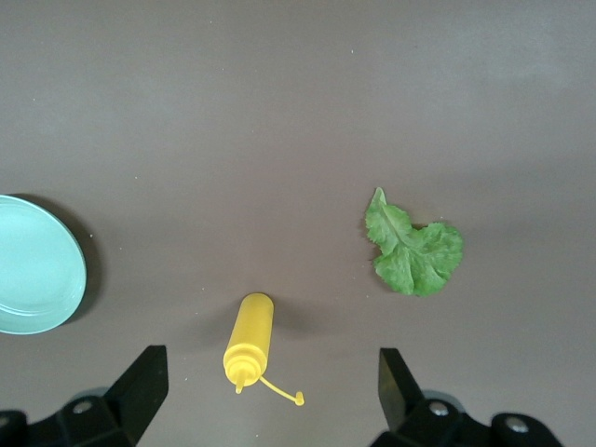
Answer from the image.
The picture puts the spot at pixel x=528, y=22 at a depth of 42.9 centimetres.
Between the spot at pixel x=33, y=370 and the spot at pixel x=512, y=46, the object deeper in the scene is the spot at pixel x=33, y=370.
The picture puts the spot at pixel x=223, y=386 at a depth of 55.7 centimetres.
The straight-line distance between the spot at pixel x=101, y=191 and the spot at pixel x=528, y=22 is 57.4 centimetres.
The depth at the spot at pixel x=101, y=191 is 47.4 centimetres.
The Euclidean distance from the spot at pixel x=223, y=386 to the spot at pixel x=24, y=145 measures 43.5 centimetres.
